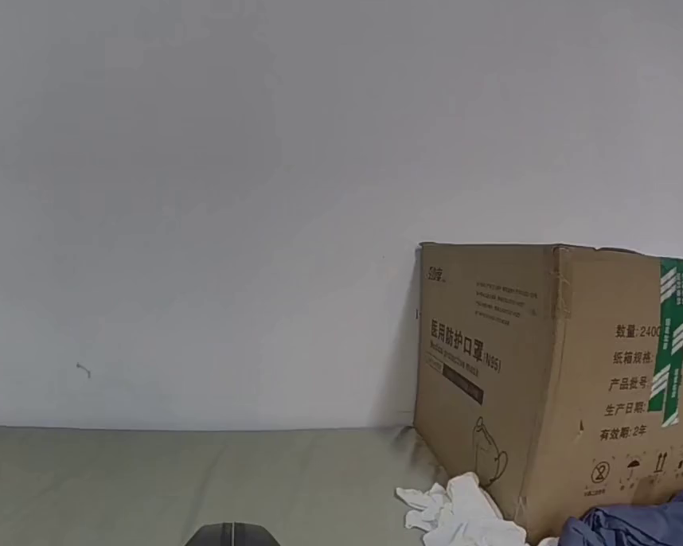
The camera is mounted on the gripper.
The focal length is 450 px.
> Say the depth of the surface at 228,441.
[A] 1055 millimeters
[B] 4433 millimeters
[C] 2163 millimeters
[A]
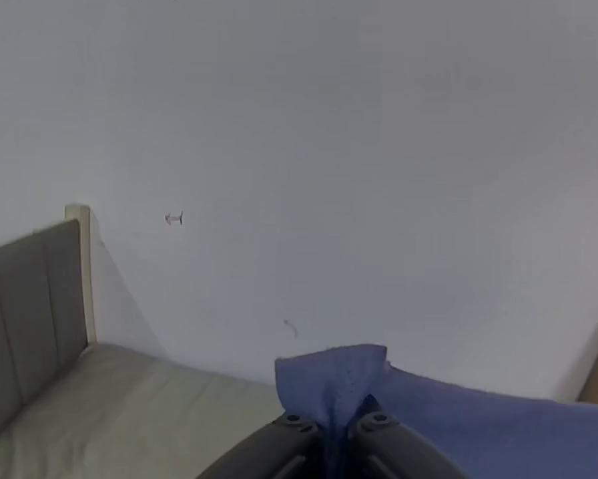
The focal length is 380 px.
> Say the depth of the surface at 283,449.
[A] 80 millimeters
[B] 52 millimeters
[A]
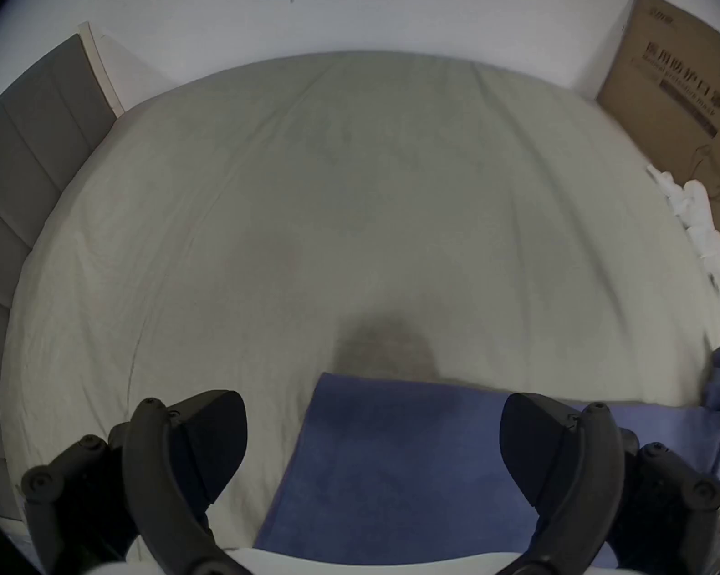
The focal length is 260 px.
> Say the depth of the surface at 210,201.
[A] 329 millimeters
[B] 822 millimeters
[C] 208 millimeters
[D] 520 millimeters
[C]
